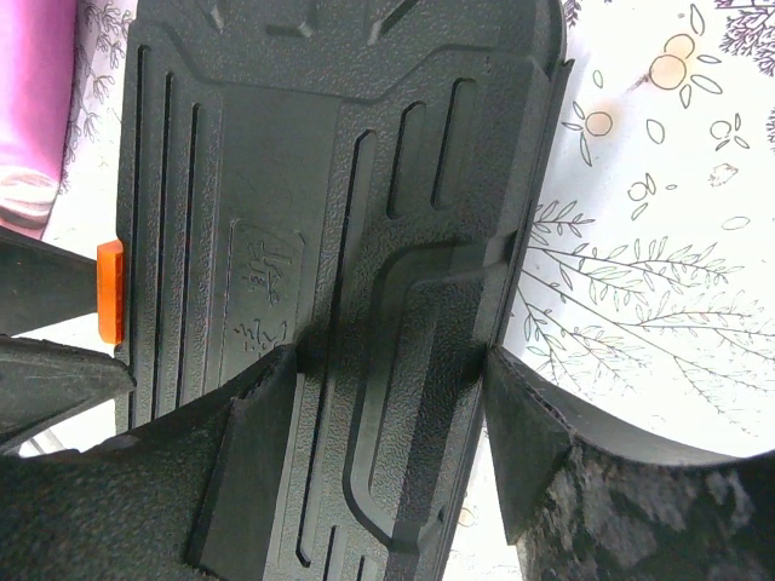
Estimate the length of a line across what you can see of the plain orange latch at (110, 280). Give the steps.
Actual span ≈ 3.9 cm
Edges: (110, 242), (110, 343)
Span in pixels = 343 - 242 = 101 px
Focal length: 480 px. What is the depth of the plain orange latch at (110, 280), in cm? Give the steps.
Depth = focal length · actual span / span in pixels = 480 · 3.9 / 101 = 18.5 cm
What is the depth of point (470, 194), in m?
0.115
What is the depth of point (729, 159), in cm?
14.6
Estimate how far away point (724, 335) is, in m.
0.155
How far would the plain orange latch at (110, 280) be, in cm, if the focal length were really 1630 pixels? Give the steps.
Depth = focal length · actual span / span in pixels = 1630 · 3.9 / 101 = 62.9 cm
